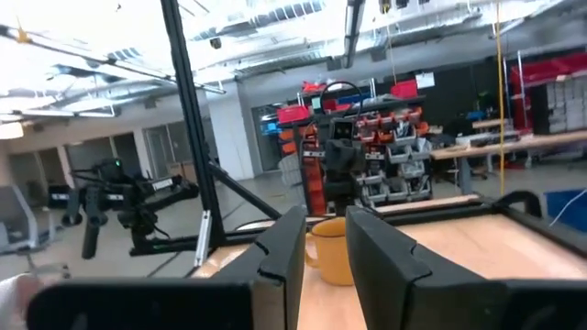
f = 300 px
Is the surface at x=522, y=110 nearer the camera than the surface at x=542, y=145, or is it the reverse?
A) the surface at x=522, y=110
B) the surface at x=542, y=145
B

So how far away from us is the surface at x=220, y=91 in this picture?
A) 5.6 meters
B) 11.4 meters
A

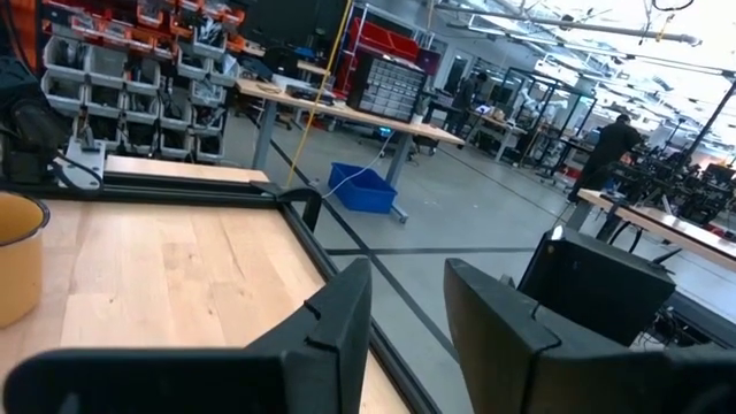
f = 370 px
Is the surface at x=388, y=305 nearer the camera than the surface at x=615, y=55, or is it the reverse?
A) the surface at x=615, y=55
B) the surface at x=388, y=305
B

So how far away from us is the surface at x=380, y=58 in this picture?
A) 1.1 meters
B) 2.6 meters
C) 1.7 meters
B

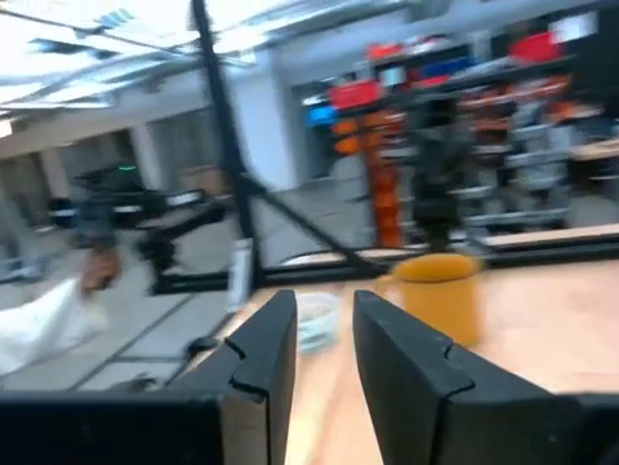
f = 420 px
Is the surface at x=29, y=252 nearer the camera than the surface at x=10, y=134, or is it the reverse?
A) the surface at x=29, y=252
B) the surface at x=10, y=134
A

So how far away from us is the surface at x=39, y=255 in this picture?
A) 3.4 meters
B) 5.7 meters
A

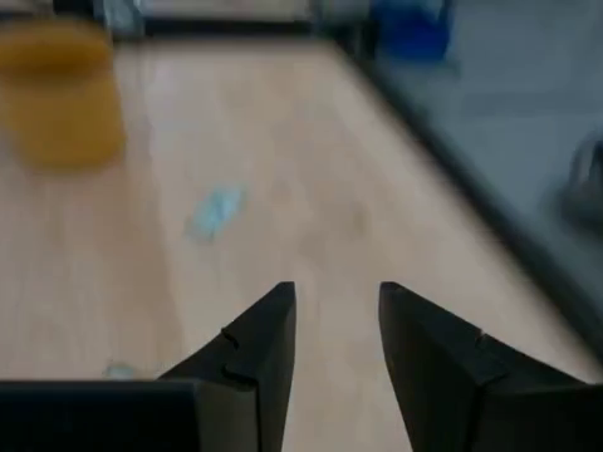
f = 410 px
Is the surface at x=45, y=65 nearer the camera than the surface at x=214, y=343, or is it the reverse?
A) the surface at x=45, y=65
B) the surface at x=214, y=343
B

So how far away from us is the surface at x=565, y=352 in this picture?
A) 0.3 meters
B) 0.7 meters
A

